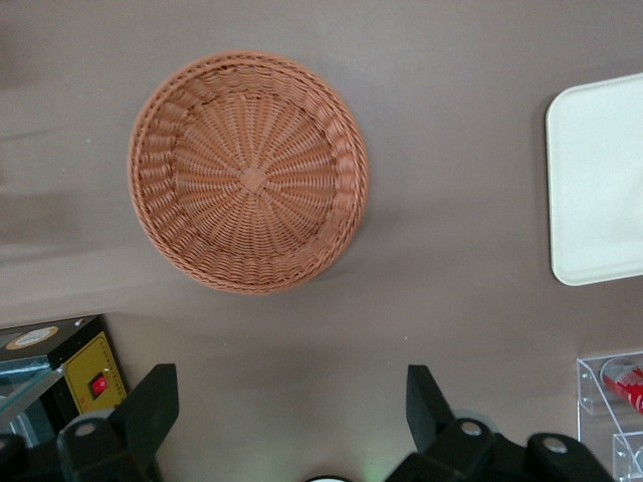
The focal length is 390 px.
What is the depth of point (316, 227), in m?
0.525
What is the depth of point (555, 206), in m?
0.524
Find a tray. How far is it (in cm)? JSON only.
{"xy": [603, 180], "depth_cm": 51.3}
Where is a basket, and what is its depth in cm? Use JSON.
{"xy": [248, 171], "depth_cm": 51.6}
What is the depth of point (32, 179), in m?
0.537
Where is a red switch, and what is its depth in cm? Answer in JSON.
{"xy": [98, 386], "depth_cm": 54.7}
